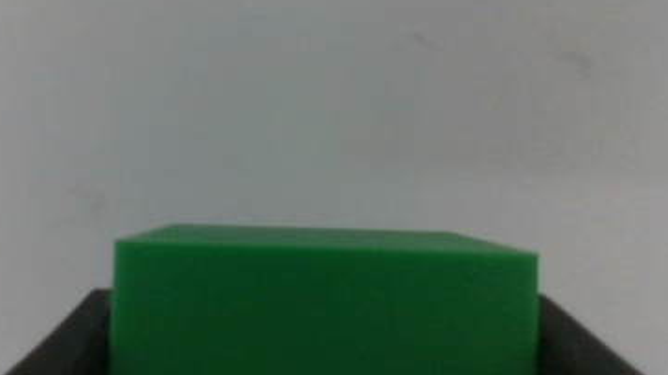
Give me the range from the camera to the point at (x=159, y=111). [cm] Roughly 22.9 cm from the viewpoint.
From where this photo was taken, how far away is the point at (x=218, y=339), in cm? 10.7 cm from the camera.
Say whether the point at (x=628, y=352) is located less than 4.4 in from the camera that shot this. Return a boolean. false
